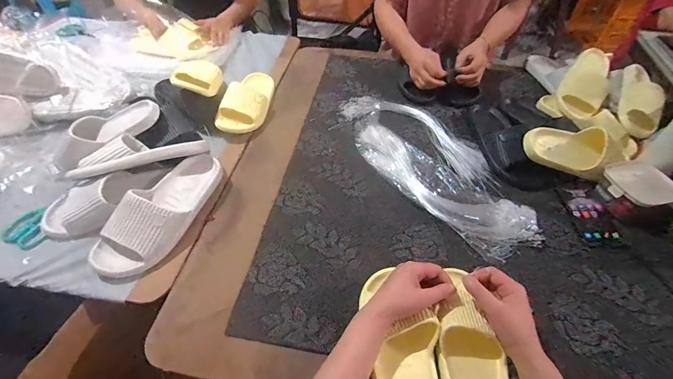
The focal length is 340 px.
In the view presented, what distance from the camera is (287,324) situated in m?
0.539

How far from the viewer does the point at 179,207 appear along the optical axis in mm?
673

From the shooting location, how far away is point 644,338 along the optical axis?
52.4 cm

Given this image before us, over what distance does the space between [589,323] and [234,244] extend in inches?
24.41

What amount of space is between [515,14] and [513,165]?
0.541 meters

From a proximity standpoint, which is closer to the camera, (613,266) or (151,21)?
(613,266)

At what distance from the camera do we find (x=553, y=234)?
0.640m

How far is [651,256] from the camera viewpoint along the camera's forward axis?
0.614m

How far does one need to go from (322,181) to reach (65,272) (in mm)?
487

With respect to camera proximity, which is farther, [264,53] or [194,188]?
[264,53]

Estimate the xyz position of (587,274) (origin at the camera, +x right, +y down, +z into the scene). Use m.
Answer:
(0.438, 0.148, 0.596)

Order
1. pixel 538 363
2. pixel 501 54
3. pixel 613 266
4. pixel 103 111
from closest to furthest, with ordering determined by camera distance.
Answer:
pixel 538 363 < pixel 613 266 < pixel 103 111 < pixel 501 54

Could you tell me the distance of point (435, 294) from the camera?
484 millimetres

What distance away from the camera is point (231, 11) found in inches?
50.83

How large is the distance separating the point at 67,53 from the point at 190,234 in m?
0.679

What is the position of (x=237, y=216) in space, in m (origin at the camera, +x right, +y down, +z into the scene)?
(-0.200, 0.055, 0.691)

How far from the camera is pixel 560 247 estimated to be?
0.626m

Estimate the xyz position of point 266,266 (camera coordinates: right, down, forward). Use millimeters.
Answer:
(-123, 136, 602)

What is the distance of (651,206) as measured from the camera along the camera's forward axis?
0.625m

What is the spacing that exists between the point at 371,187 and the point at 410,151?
135 millimetres

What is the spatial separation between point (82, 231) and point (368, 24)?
1339 mm

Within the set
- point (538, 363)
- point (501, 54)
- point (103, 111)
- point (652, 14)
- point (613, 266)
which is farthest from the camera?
point (501, 54)
